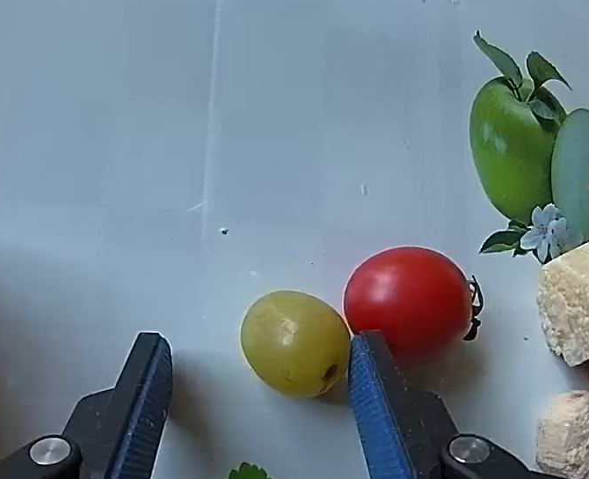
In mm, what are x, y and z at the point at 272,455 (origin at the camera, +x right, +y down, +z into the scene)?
(-5, 54, 127)

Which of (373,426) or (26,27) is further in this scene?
(26,27)

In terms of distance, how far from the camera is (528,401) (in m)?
0.15

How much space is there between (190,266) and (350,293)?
0.04 meters

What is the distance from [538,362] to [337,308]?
7.1 centimetres

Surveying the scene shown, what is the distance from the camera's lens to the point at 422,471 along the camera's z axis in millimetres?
76

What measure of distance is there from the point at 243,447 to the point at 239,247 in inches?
1.99

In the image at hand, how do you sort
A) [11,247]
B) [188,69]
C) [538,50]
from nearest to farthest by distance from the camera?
[11,247]
[188,69]
[538,50]

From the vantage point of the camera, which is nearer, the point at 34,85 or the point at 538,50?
the point at 34,85

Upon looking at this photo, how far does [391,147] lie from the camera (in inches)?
6.16

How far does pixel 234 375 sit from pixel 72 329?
0.04 metres

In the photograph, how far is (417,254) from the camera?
5.24 inches

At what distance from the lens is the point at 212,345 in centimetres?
13.1

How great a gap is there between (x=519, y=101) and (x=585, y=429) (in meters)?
0.11

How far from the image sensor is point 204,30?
14.5 centimetres

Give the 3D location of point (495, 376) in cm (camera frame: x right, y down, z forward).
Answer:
(6.0, 4.1, 15.1)

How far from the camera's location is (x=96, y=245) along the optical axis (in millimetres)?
128

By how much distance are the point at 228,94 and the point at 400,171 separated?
0.05m

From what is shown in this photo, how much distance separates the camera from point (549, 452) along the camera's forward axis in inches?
5.50

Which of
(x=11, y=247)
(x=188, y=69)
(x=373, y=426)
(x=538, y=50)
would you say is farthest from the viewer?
(x=538, y=50)

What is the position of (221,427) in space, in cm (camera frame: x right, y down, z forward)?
(-1.7, 4.6, 12.6)

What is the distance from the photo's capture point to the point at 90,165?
13.2 centimetres

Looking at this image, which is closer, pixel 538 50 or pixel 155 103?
pixel 155 103
